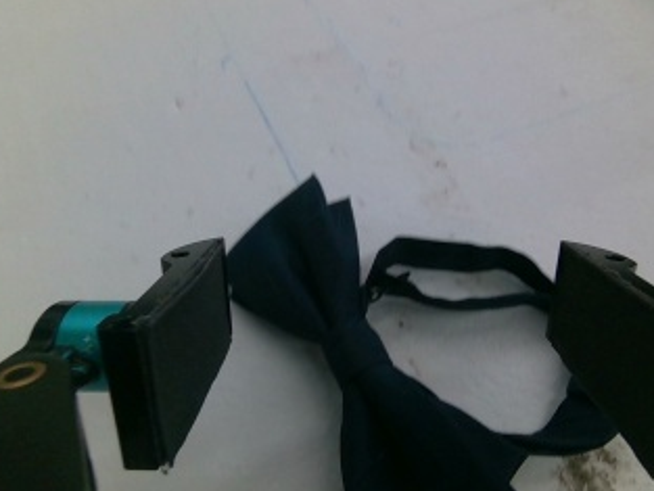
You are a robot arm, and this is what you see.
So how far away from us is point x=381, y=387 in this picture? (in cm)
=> ~12.5 cm.
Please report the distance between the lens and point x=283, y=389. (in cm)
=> ~14.3 cm.
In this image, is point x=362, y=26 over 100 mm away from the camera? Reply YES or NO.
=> YES.
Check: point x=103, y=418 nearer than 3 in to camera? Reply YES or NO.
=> NO.
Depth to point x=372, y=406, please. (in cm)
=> ~12.6 cm.
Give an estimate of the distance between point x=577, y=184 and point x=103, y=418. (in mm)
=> ~195 mm.
